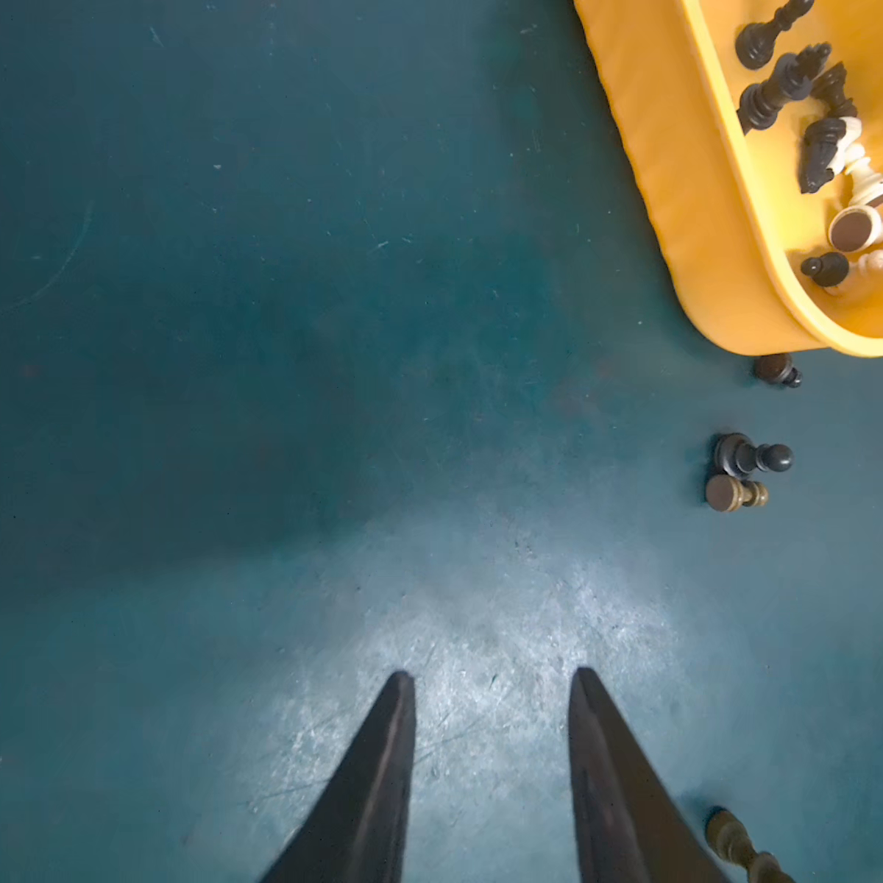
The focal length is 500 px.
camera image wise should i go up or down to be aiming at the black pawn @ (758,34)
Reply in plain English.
As shown by the wrist cam, the gripper reaches the black pawn @ (758,34) in aim by moving up.
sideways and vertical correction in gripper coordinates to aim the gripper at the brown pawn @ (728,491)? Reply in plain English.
The in-plane displacement from the gripper axis to the brown pawn @ (728,491) amounts to 0.105 m to the right and 0.032 m down.
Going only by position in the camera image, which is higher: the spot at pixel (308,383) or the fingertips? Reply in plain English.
In the camera image, the spot at pixel (308,383) appears higher than the fingertips.
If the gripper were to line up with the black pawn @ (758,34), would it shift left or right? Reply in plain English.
In the photo, the black pawn @ (758,34) is found to the right of the gripper.
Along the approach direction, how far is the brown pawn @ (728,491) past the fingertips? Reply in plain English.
The forward offset of the brown pawn @ (728,491) from the gripper's fingertips along the gripper's pointing direction is 0.120 m.
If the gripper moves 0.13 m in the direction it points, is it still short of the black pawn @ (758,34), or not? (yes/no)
Yes.
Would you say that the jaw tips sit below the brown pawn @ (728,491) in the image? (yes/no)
Yes.
